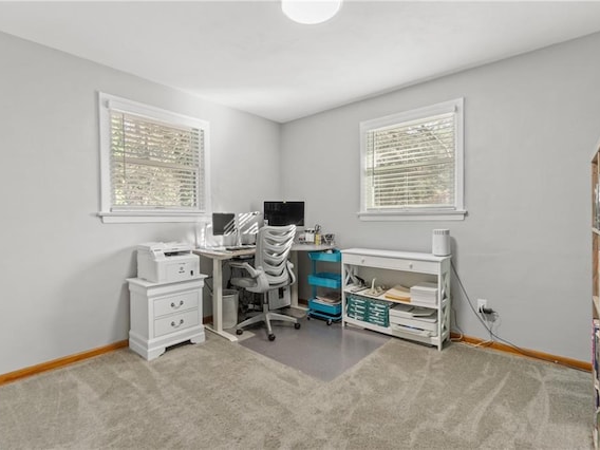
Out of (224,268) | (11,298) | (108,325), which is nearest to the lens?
(11,298)

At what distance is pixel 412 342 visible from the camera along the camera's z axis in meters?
2.96

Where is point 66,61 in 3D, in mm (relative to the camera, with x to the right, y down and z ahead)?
(-1926, -1342, 2592)

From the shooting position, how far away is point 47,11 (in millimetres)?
2088

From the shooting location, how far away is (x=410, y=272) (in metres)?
3.17

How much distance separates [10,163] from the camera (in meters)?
2.34

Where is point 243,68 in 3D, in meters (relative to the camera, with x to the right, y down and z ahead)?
(-0.52, -1.44, 2.89)

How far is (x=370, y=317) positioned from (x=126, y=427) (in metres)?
2.25

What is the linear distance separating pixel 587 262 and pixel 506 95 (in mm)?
1489

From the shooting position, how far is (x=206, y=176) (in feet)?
11.9

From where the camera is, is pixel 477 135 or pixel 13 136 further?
pixel 477 135

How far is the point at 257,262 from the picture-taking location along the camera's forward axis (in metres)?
3.20

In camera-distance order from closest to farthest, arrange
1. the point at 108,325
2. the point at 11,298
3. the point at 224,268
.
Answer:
the point at 11,298
the point at 108,325
the point at 224,268

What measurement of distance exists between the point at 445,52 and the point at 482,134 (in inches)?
31.5

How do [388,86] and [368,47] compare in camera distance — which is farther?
[388,86]

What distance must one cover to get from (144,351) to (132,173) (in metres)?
1.63

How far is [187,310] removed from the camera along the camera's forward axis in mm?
2947

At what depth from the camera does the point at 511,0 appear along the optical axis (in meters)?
1.99

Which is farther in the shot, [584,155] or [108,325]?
[108,325]

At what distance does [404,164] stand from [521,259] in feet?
4.66

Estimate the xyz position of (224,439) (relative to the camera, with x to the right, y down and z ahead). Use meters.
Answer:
(-0.41, 1.15, 1.69)

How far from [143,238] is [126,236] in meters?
0.16

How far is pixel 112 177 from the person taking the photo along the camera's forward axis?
2.90 meters
